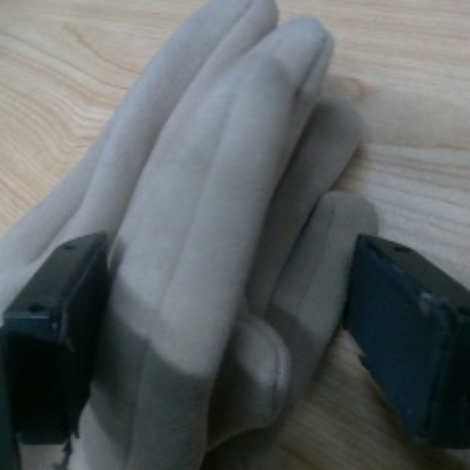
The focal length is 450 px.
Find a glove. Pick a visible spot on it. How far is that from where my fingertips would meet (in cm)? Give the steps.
Where the fingertips would meet: at (220, 275), depth: about 11.2 cm
Glove: at (209, 171), depth: about 7.7 cm
Forward = object depth - fingertip depth = 7.7 - 11.2 = -3.5 cm
Right of the fingertips: about -0.5 cm
Down from the fingertips: about -2.0 cm
Distance = sqrt(forward^2 + right^2 + down^2) = sqrt((-3.5)^2 + (-0.5)^2 + (-2.0)^2) = 4.1 cm
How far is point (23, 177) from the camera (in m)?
0.172
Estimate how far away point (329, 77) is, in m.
0.137
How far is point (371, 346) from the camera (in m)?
0.085
